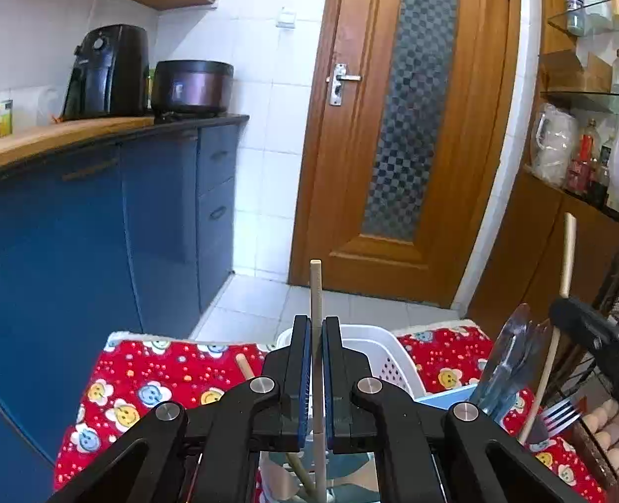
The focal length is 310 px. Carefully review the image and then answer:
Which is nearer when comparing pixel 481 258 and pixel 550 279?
pixel 550 279

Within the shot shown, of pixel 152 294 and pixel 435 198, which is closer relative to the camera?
pixel 152 294

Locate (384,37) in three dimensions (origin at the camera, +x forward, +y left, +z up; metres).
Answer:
(0.986, -0.293, 0.859)

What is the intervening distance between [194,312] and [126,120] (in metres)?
0.78

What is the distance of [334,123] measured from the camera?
3.837ft

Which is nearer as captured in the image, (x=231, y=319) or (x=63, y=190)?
(x=63, y=190)

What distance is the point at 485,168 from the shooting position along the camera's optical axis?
1.17 metres

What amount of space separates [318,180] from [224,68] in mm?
605

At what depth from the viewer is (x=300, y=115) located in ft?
3.92

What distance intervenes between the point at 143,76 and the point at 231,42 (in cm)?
55.1

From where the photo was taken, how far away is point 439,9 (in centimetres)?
89.6

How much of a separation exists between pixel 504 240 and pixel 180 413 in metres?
1.35

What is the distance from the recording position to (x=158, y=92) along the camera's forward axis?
896 millimetres

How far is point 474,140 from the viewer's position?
112.9cm

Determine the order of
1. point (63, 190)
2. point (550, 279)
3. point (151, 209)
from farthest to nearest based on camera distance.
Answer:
1. point (550, 279)
2. point (151, 209)
3. point (63, 190)

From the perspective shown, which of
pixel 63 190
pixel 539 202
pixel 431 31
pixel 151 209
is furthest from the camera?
pixel 431 31

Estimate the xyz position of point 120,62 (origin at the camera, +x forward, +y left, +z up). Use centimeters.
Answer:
(58.7, 51.2, 50.0)

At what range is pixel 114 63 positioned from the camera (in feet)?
1.87

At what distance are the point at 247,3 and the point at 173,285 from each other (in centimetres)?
118.4

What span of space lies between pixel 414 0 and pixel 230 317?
5.142 ft

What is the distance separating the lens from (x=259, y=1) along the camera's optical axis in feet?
3.20

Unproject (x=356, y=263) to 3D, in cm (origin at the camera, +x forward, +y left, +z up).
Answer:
(143.5, -22.3, -5.8)

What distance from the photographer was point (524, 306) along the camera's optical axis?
6.74 inches
